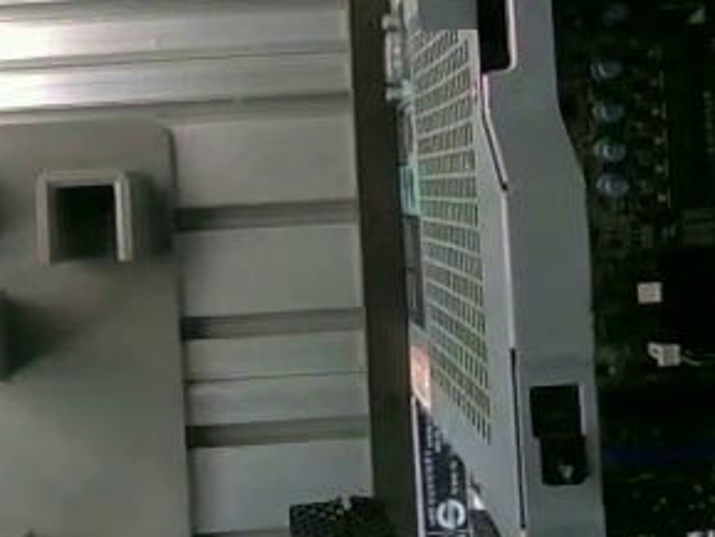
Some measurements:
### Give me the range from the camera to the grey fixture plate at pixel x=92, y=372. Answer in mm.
356 mm

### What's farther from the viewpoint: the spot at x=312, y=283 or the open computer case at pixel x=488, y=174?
The spot at x=312, y=283

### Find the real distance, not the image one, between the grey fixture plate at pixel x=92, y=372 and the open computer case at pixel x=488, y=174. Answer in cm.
20.1 cm

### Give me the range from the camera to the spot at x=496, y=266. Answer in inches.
8.2 in

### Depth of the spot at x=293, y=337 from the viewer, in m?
0.366 m

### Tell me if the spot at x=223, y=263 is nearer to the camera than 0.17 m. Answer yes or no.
No

